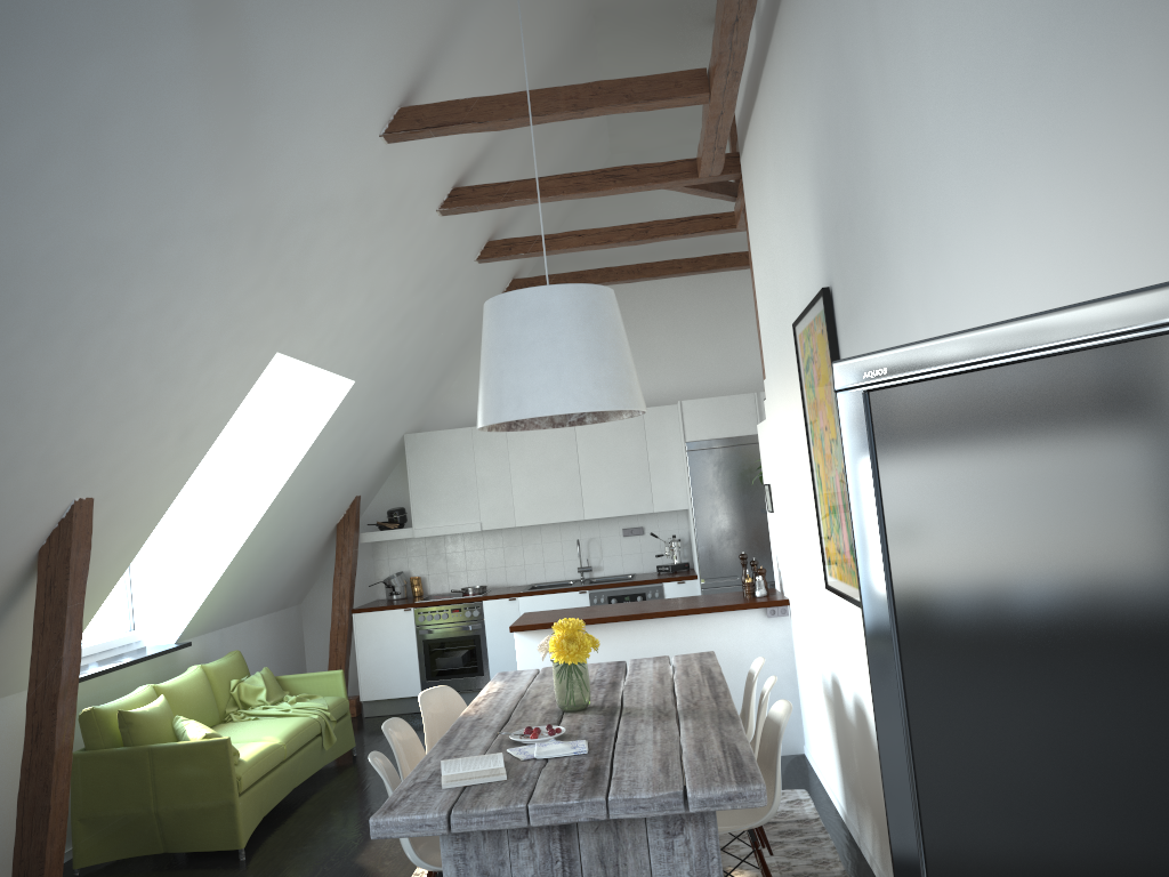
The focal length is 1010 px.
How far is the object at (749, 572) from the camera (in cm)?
638.5
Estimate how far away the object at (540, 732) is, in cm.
366.6
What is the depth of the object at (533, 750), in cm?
347.4
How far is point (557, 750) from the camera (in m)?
3.445
